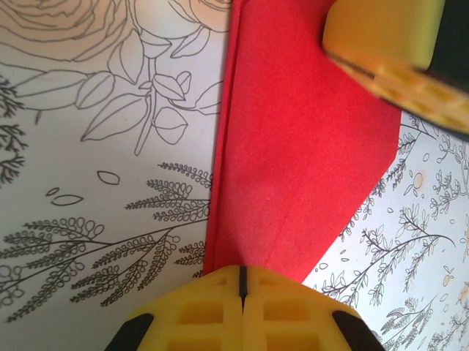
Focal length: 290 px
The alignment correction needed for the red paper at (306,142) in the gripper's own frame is 0.02 meters to the right and 0.04 meters up.
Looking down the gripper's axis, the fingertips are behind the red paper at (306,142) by 0.03 meters.
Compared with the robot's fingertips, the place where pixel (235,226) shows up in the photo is higher.
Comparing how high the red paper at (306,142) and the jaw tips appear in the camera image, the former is higher.
